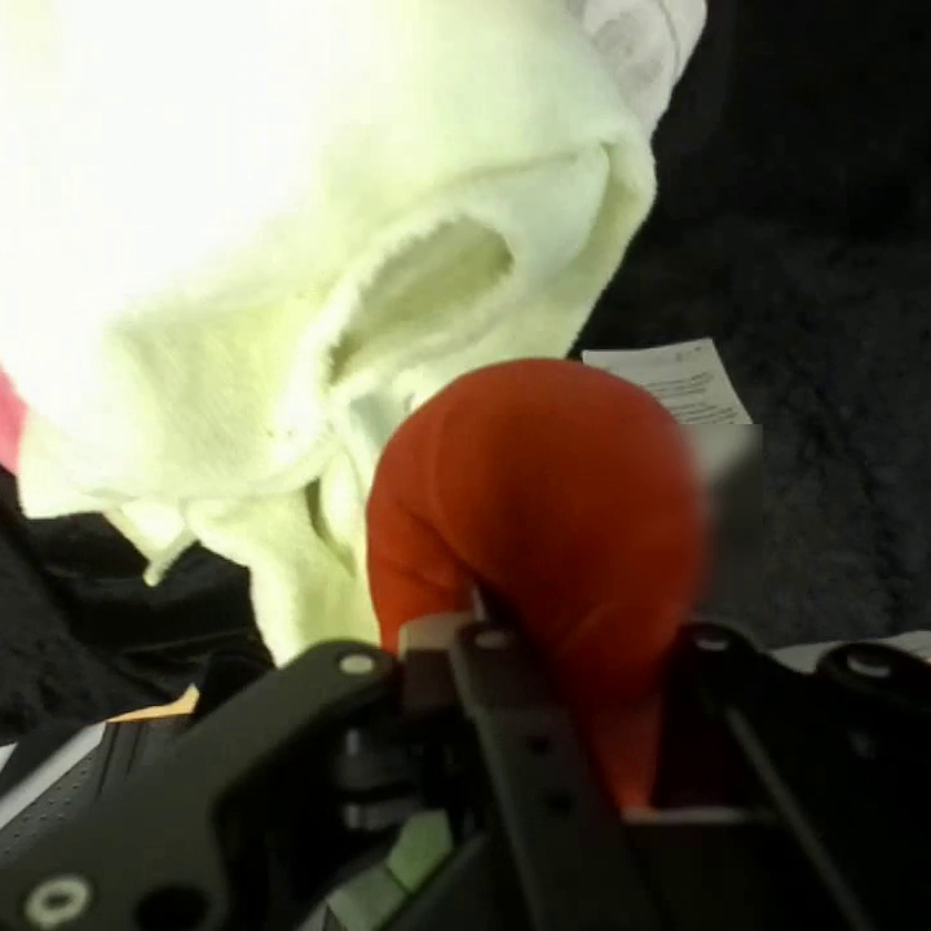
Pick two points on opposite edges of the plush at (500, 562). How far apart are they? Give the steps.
True size ≈ 5.2 cm
Edge pixels: (367, 531), (693, 609)
Apparent size = √((693 − 367)² + (609 − 531)²) = 335 px
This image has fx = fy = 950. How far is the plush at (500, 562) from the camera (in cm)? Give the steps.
Depth = focal length × true size / apparent size = 950 × 5.2 / 335 = 14.7 cm
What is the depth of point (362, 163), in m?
0.184
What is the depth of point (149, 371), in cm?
20.2
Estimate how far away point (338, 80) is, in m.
0.177
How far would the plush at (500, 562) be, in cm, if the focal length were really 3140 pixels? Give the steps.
Depth = focal length × true size / apparent size = 3140 × 5.2 / 335 = 48.7 cm
